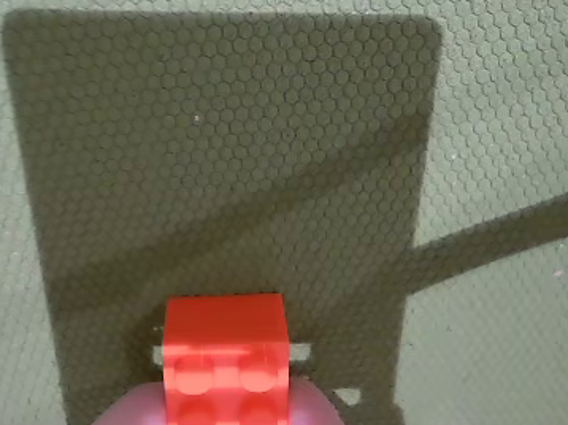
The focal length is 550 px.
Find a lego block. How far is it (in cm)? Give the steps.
Pixel: (226, 341)
Opposite edges: (167, 410), (287, 404)
Span in pixels = sqrt((287 - 167)^2 + (410 - 404)^2) = 120 px
True span ≈ 1.9 cm
Distance from the camera = focal length * true span / span in pixels = 550 * 1.9 / 120 = 8.7 cm
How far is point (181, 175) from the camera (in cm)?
8.5
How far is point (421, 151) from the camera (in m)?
0.08
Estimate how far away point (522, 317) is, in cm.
9.5
